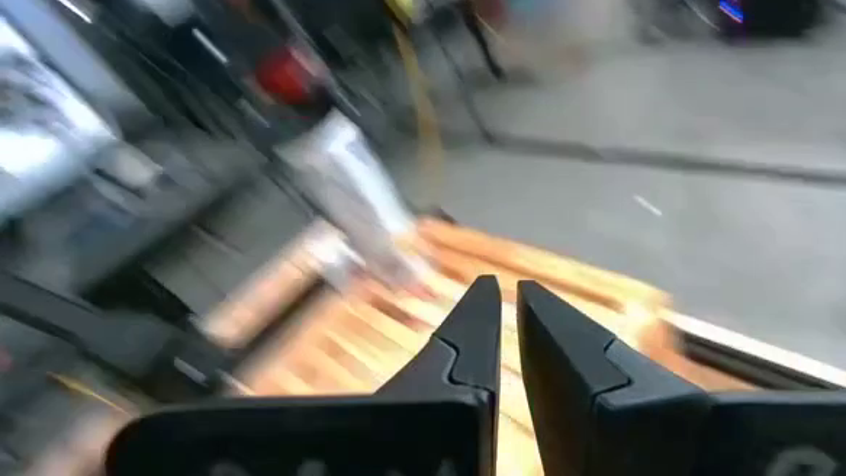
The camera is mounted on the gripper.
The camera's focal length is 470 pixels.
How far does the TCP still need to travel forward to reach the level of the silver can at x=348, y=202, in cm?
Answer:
24 centimeters.
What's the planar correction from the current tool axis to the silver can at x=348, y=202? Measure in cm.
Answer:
Left by 11 centimeters / down by 6 centimeters.
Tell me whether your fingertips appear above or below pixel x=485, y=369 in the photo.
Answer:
Above.
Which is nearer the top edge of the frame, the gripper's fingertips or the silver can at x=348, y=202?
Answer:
The silver can at x=348, y=202.
